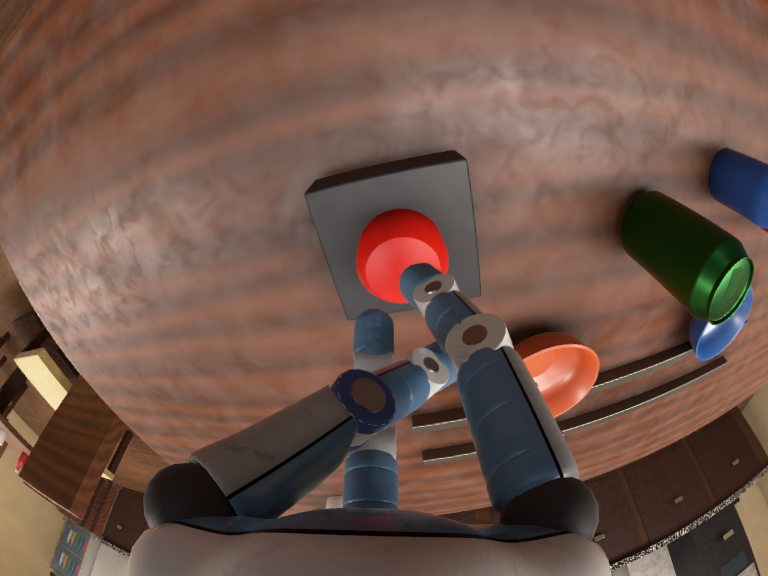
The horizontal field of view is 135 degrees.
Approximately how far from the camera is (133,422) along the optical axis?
0.42m

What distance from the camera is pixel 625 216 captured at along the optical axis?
0.21m

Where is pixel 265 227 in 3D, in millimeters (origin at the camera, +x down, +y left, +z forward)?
(-47, 91, 237)

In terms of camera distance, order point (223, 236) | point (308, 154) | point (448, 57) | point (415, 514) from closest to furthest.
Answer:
point (415, 514) < point (448, 57) < point (308, 154) < point (223, 236)

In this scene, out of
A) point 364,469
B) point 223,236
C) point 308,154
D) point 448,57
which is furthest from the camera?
point 223,236

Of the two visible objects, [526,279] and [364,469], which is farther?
[526,279]

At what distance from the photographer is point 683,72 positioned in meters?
0.15

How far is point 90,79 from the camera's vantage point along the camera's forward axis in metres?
0.15

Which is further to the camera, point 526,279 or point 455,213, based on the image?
point 526,279

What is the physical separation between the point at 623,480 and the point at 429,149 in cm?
348.8

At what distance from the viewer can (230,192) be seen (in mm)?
220

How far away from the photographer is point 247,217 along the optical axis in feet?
0.76

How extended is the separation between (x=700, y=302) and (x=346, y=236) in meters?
0.24

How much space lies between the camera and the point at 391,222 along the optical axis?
0.571 feet

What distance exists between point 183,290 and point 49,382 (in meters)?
1.54

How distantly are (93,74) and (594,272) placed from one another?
48.1cm

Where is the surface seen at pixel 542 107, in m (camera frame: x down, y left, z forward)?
(-0.127, -0.111, 0.185)

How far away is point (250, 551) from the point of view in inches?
0.94

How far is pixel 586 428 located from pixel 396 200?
465 millimetres

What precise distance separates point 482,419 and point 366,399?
0.096ft

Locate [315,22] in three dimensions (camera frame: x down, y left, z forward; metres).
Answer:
(-0.171, 0.044, 0.157)

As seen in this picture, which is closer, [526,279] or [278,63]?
[278,63]

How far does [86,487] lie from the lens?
0.43 meters
